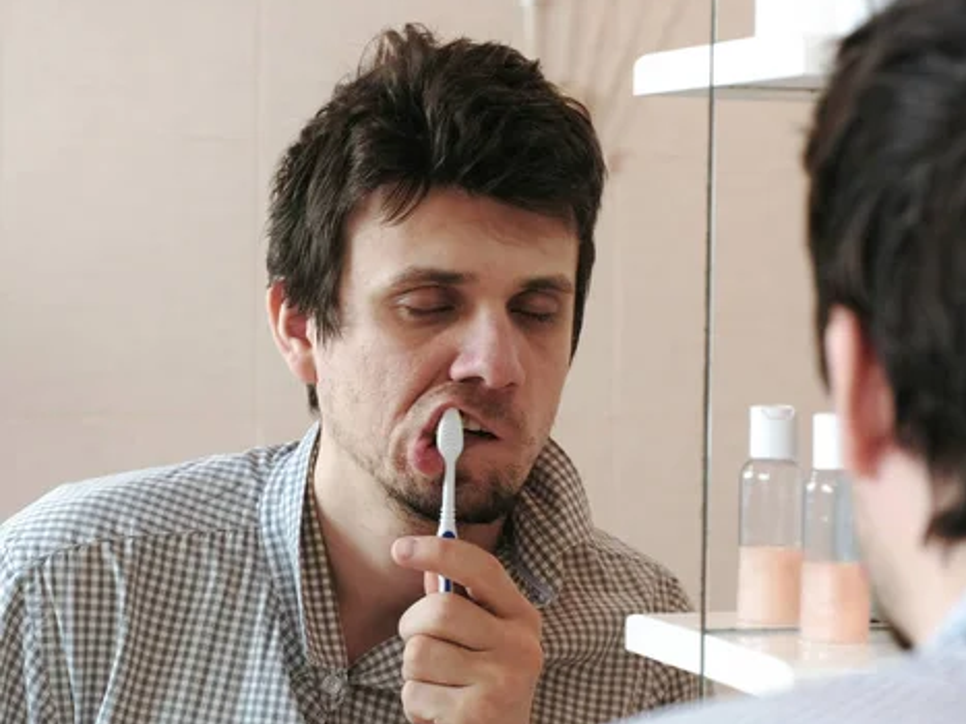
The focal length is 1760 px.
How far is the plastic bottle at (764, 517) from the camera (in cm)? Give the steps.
Opposite edges: (771, 405), (766, 629)
Physical span ≈ 11.0 cm
Span in pixels = √((771 - 766)² + (629 - 405)²) = 224 px
Depth = focal length · physical span / span in pixels = 1760 · 11.0 / 224 = 86.4 cm
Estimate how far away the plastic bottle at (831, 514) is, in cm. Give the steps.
Opposite edges: (834, 413), (825, 643)
Physical span ≈ 11.1 cm
Span in pixels = √((834 - 825)² + (643 - 413)²) = 230 px
Depth = focal length · physical span / span in pixels = 1760 · 11.1 / 230 = 84.9 cm
